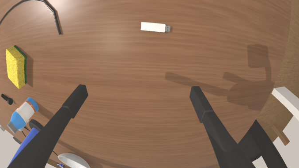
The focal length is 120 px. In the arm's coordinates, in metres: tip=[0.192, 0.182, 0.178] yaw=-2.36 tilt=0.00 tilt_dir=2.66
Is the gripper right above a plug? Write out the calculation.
Plug: at (155, 27)
Where the gripper would land: (142, 58)
Offset right in the image ≈ 0.017 m
Offset up in the image ≈ 0.045 m
Image right, in the arm's axes = (cos(yaw), sin(yaw)) = (cos(-2.36), sin(-2.36)) = (-0.710, -0.704)
Image up, in the arm's axes = (-sin(yaw), cos(yaw)) = (0.704, -0.710)
Move = offset right · image right + offset up · image up = 0.017 · (-0.710, -0.704) + 0.045 · (0.704, -0.710) = (0.020, -0.044) m
Target = tip + move = (0.192, 0.182) + (0.020, -0.044) = (0.212, 0.138) m
Distance to move = √(0.020² + (-0.044)²) = 0.048 m
Lined up (within 0.02 m)? 0.048 ≥ 0.02, so no
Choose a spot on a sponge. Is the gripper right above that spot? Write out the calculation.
Sponge: at (16, 66)
Where the gripper would land: (142, 58)
Offset right in the image ≈ -0.263 m
Offset up in the image ≈ 0.000 m
Image right, in the arm's axes = (cos(yaw), sin(yaw)) = (cos(-2.36), sin(-2.36)) = (-0.710, -0.704)
Image up, in the arm's axes = (-sin(yaw), cos(yaw)) = (0.704, -0.710)
Move = offset right · image right + offset up · image up = -0.263 · (-0.710, -0.704) + 0.000 · (0.704, -0.710) = (0.187, 0.185) m
Target = tip + move = (0.192, 0.182) + (0.187, 0.185) = (0.379, 0.367) m
Distance to move = √(0.187² + 0.185²) = 0.263 m
Lined up (within 0.02 m)? 0.263 ≥ 0.02, so no
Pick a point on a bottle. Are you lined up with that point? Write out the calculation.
Bottle: at (23, 114)
Where the gripper would land: (142, 58)
Offset right in the image ≈ -0.299 m
Offset up in the image ≈ -0.118 m
Image right, in the arm's axes = (cos(yaw), sin(yaw)) = (cos(-2.36), sin(-2.36)) = (-0.710, -0.704)
Image up, in the arm's axes = (-sin(yaw), cos(yaw)) = (0.704, -0.710)
Move = offset right · image right + offset up · image up = -0.299 · (-0.710, -0.704) + (-0.118) · (0.704, -0.710) = (0.129, 0.294) m
Target = tip + move = (0.192, 0.182) + (0.129, 0.294) = (0.321, 0.476) m
Distance to move = √(0.129² + 0.294²) = 0.321 m
Lined up (within 0.02 m)? 0.321 ≥ 0.02, so no
